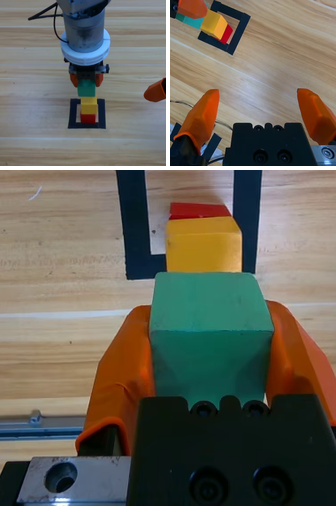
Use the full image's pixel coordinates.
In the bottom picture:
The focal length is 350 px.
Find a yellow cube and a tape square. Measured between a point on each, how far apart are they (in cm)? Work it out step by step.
Yellow cube: at (204, 245), depth ≈ 18.3 cm
Tape square: at (131, 205), depth ≈ 25.2 cm
Difference across the image ≈ 6.3 cm
Depth difference = 25.2 − 18.3 = 6.9 cm
Straight-line distance = √(difference across the image² + depth difference²) = √(6.3² + 6.9²) = 9.3 cm
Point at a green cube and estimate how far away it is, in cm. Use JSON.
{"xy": [210, 335], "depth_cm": 11.6}
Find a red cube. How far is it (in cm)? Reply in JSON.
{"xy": [194, 210], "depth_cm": 23.0}
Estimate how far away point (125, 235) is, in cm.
26.1
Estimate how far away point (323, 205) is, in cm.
25.4
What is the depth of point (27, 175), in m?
0.241
